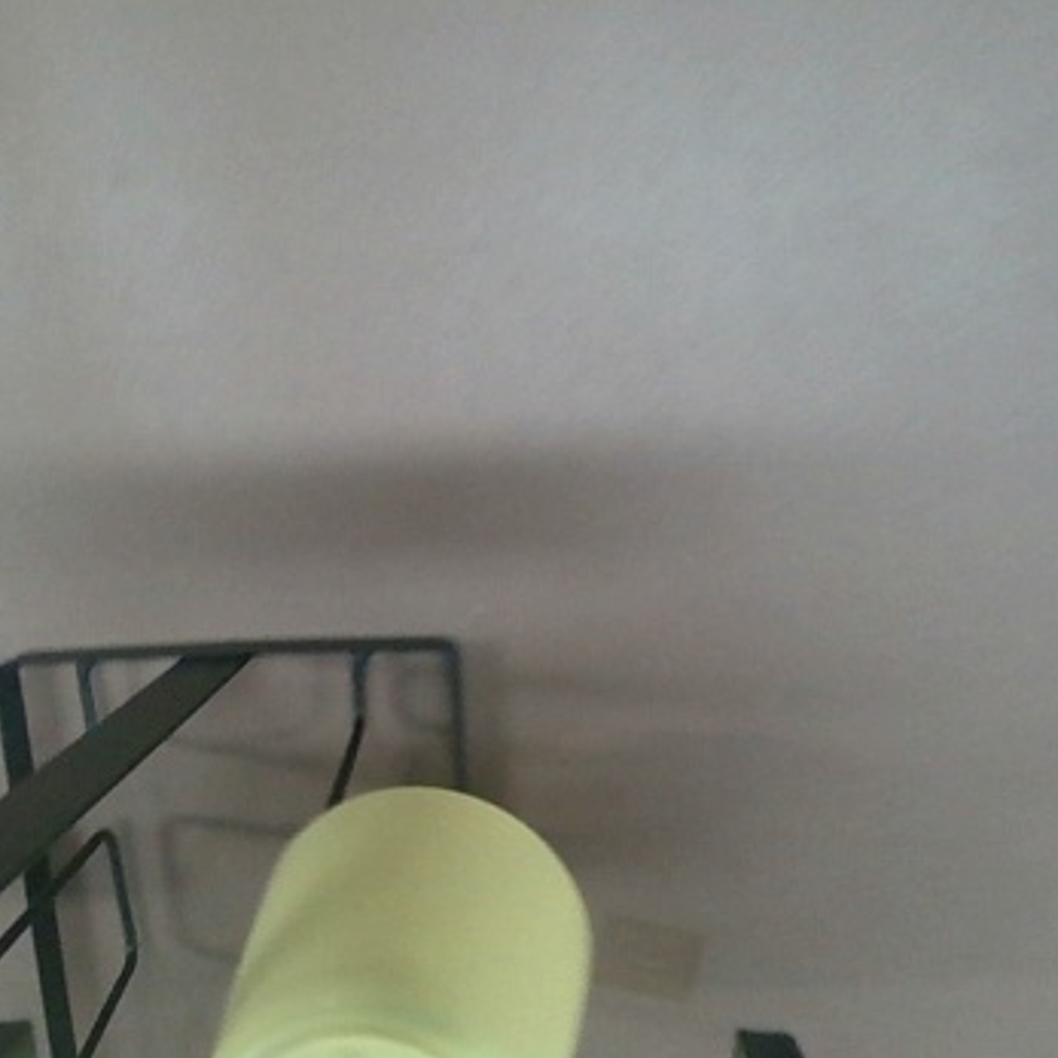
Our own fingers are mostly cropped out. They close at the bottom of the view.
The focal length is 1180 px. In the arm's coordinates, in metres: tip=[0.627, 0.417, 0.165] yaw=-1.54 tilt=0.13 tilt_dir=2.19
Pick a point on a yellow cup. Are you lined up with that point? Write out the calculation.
Yellow cup: pixel (394, 1050)
Spot straight below the gripper: (439, 914)
Gap right in the picture: about -0.004 m
Gap up in the picture: about -0.012 m
Picture right, in the arm's axes = (cos(yaw), sin(yaw)) = (cos(-1.54), sin(-1.54)) = (0.031, -1.000)
Picture up, in the arm's axes = (-sin(yaw), cos(yaw)) = (1.000, 0.031)
Move = gap right * picture right + gap up * picture up = -0.004 * (0.031, -1.000) + (-0.012) * (1.000, 0.031) = (-0.012, 0.004) m
Target = tip + move = (0.627, 0.417) + (-0.012, 0.004) = (0.615, 0.421) m
Distance to move = sqrt((-0.012)^2 + 0.004^2) = 0.013 m
Lined up (within 0.02 m)? 0.013 < 0.02, so yes
